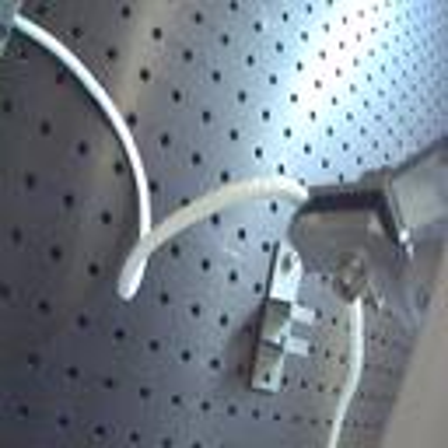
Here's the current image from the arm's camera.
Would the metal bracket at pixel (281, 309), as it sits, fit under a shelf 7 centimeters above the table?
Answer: Yes.
